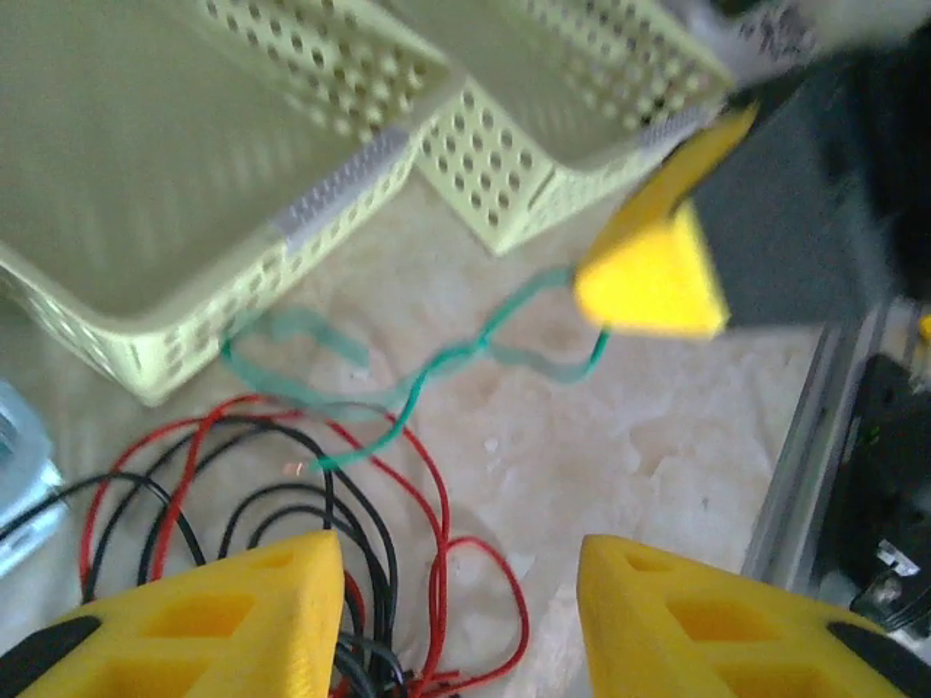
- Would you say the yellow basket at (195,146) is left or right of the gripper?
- left
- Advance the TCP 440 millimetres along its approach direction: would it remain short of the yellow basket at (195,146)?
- no
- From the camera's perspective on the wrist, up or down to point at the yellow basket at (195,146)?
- up
